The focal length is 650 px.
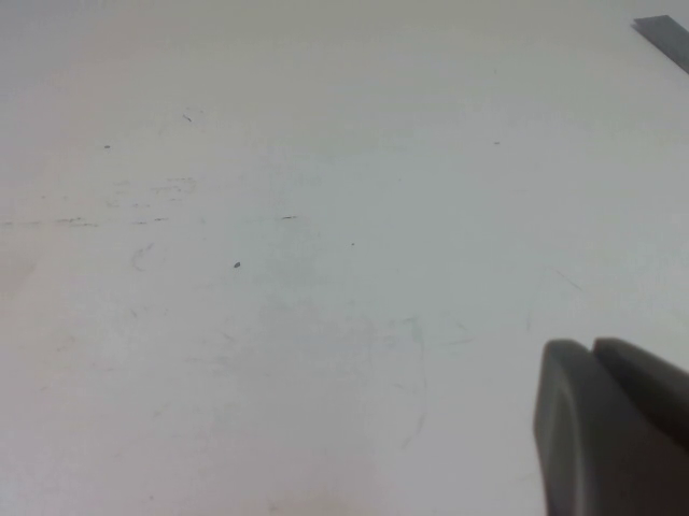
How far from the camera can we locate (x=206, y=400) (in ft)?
0.905

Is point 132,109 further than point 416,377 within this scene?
Yes

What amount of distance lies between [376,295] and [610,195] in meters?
0.146

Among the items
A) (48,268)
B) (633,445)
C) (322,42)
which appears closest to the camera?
(633,445)

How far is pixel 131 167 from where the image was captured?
412 mm

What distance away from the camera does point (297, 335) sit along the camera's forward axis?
0.299m

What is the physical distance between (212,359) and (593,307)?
173 millimetres

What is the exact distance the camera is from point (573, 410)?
9.7 cm

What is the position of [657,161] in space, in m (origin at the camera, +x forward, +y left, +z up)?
(0.377, -0.180, 0.063)

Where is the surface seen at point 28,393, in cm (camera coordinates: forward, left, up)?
(28.1, 13.4, -5.2)

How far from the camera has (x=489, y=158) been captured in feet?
1.291

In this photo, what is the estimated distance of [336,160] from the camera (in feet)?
1.325

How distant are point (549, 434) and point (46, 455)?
0.214 meters

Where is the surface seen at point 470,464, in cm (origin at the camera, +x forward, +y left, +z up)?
(24.4, -4.8, -7.2)

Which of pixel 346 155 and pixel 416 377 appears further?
pixel 346 155

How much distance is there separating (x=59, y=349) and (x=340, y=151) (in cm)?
20.4

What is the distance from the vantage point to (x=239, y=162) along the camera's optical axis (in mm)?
409

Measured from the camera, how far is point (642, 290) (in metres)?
0.304

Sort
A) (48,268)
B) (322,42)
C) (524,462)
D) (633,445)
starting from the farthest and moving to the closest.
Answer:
(322,42), (48,268), (524,462), (633,445)

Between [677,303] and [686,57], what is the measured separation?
0.262 meters

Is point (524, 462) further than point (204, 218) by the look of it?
No

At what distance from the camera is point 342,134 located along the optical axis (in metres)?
0.425

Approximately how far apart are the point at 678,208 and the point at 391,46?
0.261 meters
